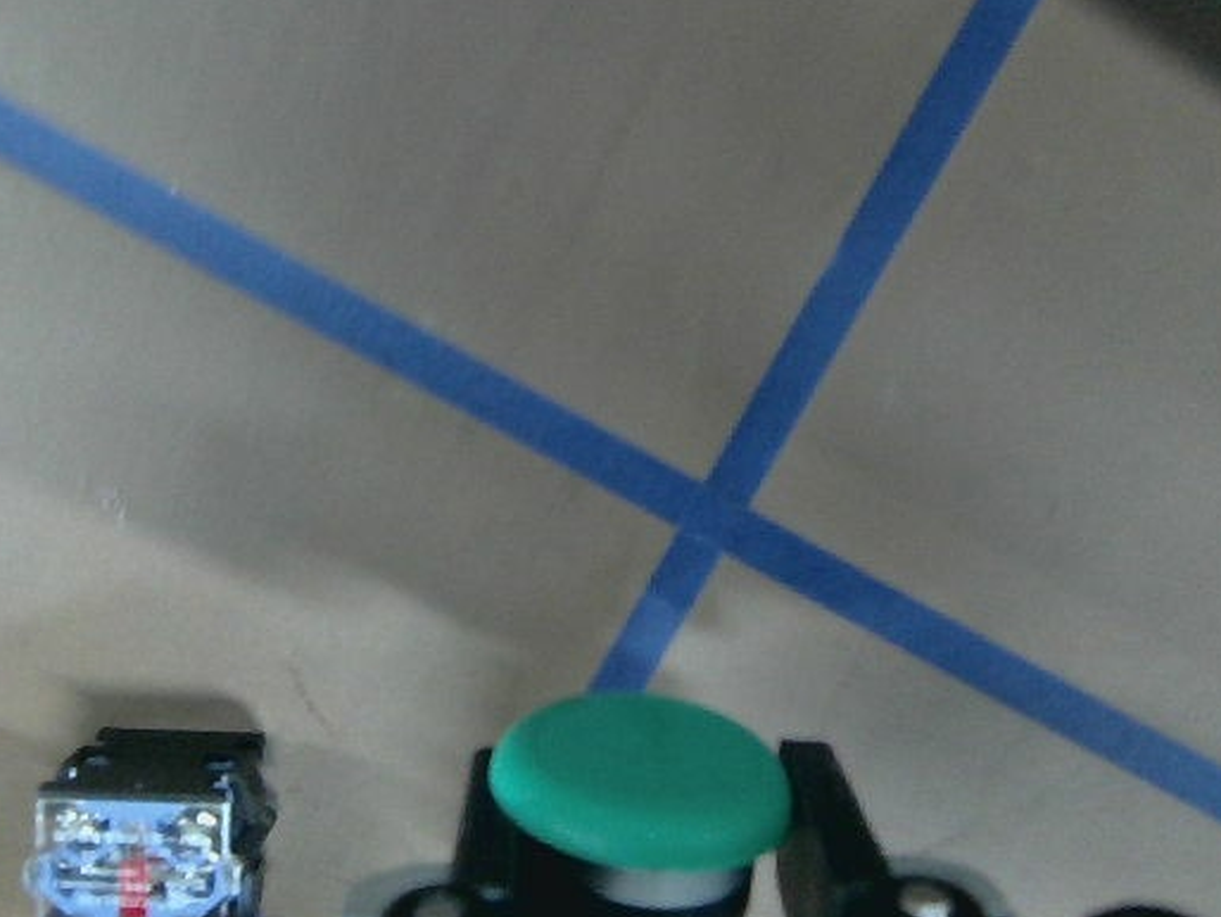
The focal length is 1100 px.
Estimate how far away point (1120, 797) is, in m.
0.220
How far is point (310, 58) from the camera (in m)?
0.197
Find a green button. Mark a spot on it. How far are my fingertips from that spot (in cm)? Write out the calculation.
Where the fingertips would meet: at (661, 803), depth ≈ 16.0 cm
Green button: at (635, 782), depth ≈ 14.3 cm
Forward = object depth − fingertip depth = 14.3 − 16.0 = -1.7 cm
Right of the fingertips ≈ -0.5 cm
Down from the fingertips ≈ -0.9 cm
Distance = √(forward² + right² + down²) = √((-1.7)² + (-0.5)² + (-0.9)²) = 2.0 cm
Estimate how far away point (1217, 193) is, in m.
0.201
